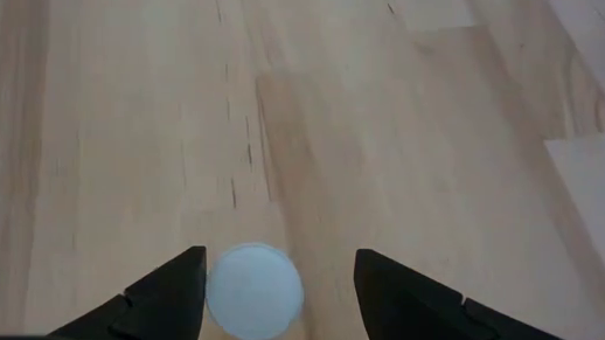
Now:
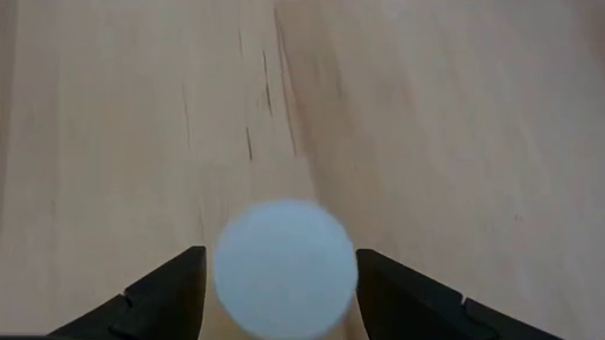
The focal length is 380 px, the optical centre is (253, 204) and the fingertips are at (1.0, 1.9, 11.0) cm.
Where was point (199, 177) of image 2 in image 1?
[192, 219]
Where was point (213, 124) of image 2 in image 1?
[204, 176]
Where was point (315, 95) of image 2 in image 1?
[287, 152]
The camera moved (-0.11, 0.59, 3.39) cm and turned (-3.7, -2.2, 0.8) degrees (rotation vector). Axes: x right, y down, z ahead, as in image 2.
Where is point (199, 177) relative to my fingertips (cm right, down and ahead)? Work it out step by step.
Same point in image 1: (192, 219)
Lens distortion: small, but the point shifts too little to triangulate reliably
Depth ≈ 13.9 cm
Right of the camera = (x - centre x) · depth / focal length = (199 - 253) · 13.9 / 380 = -2.0 cm
Down from the camera = (y - centre y) · depth / focal length = (177 - 204) · 13.9 / 380 = -1.0 cm
Offset = (right, down, depth) - fingertips = (-2.0, -1.0, 13.9) - (1.0, 1.9, 11.0) = (-3.0, -2.9, 2.9) cm
If I closed now, would that point be between the fingertips? no
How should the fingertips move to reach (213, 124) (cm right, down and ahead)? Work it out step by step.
Same point in image 1: (204, 176)
Lens distortion: small
Without the rotation = (204, 176) rotated by (3.7, 2.2, -0.8) degrees = (218, 152)
Shift in y = 152 - 124 = 28 px
Pixels from centre = 152 - 204 = -52 px
Depth = (focal length · move down - pixels from centre · move ahead) / shift = (380 · 0.59 - (-52) · 3.39) / 28 = (224.2 - (-176.28)) / 28 = 400.48 / 28 = 14.3 cm
Right of the camera = (x - centre x) · depth / focal length = (213 - 253) · 14.3 / 380 = -1.5 cm
Down from the camera = (y - centre y) · depth / focal length = (124 - 204) · 14.3 / 380 = -3.0 cm
Offset = (right, down, depth) - fingertips = (-1.5, -3.0, 14.3) - (1.0, 1.9, 11.0) = (-2.5, -4.9, 3.3) cm
If I closed now, would that point be between the fingertips? no
